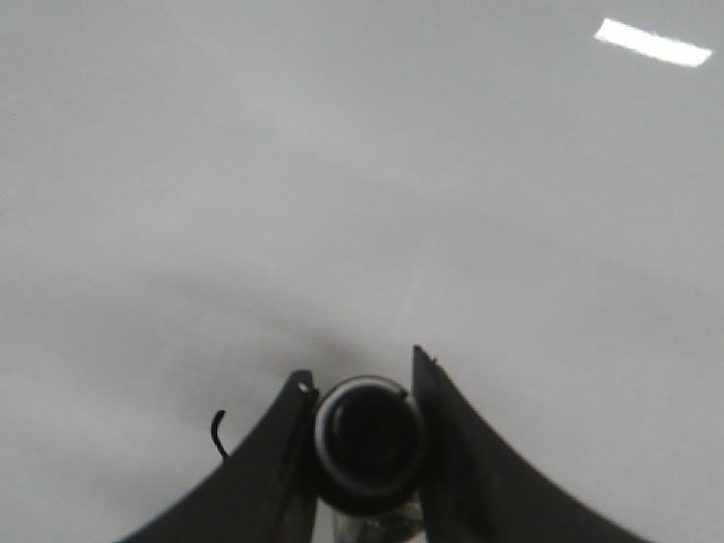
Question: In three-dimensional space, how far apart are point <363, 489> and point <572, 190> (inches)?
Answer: ~4.7 inches

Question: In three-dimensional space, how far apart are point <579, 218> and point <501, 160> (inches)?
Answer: ~1.1 inches

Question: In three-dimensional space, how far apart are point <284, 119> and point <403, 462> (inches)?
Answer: ~4.9 inches

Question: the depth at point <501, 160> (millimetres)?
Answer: ~168 millimetres

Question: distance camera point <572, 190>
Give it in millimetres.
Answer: ~165 millimetres

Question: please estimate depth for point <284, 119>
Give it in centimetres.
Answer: ~17.8 centimetres

